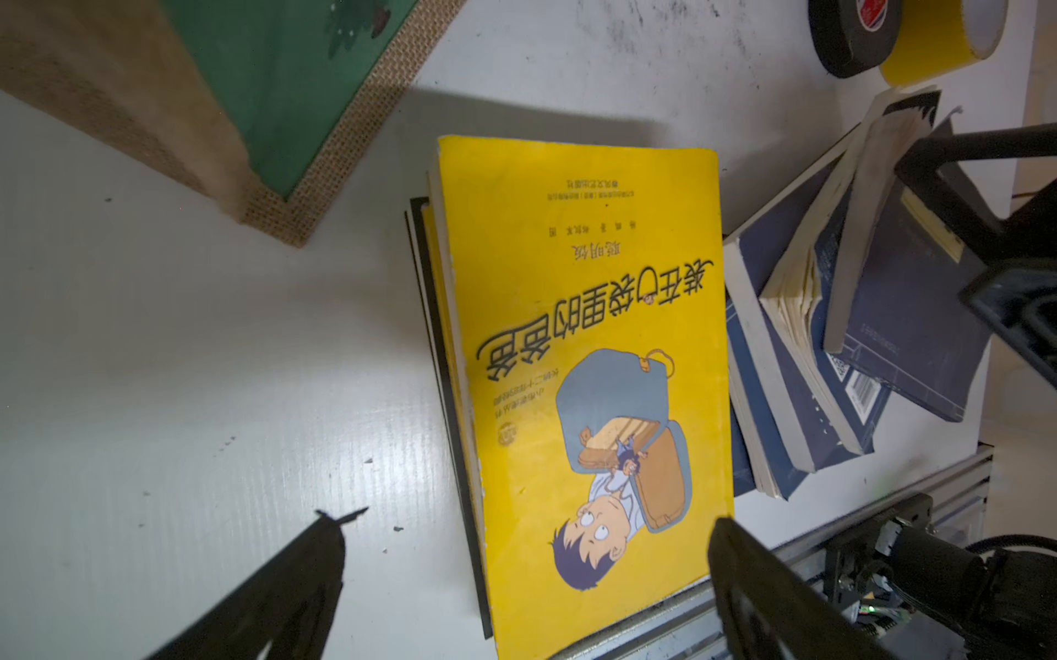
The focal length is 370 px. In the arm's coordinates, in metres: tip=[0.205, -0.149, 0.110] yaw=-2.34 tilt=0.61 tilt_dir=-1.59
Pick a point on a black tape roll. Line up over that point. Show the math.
Black tape roll: at (853, 26)
Where the gripper would land: (437, 424)
Gap right in the picture ≈ 0.289 m
Gap up in the picture ≈ 0.239 m
Picture right, in the arm's axes = (cos(yaw), sin(yaw)) = (cos(-2.34), sin(-2.34)) = (-0.696, -0.718)
Picture up, in the arm's axes = (-sin(yaw), cos(yaw)) = (0.718, -0.696)
Move = gap right · picture right + gap up · picture up = 0.289 · (-0.696, -0.718) + 0.239 · (0.718, -0.696) = (-0.030, -0.374) m
Goal = tip + move = (0.205, -0.149) + (-0.030, -0.374) = (0.175, -0.523) m
Length of the move = √((-0.030)² + (-0.374)²) = 0.375 m
Lined up before the move (within 0.02 m)? 0.375 ≥ 0.02, so no
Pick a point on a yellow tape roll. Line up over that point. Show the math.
Yellow tape roll: at (948, 31)
Where the gripper would land: (437, 424)
Gap right in the picture ≈ 0.365 m
Gap up in the picture ≈ 0.242 m
Picture right, in the arm's axes = (cos(yaw), sin(yaw)) = (cos(-2.34), sin(-2.34)) = (-0.696, -0.718)
Picture up, in the arm's axes = (-sin(yaw), cos(yaw)) = (0.718, -0.696)
Move = gap right · picture right + gap up · picture up = 0.365 · (-0.696, -0.718) + 0.242 · (0.718, -0.696) = (-0.080, -0.431) m
Goal = tip + move = (0.205, -0.149) + (-0.080, -0.431) = (0.125, -0.580) m
Length of the move = √((-0.080)² + (-0.431)²) = 0.438 m
Lined up before the move (within 0.02 m)? 0.438 ≥ 0.02, so no
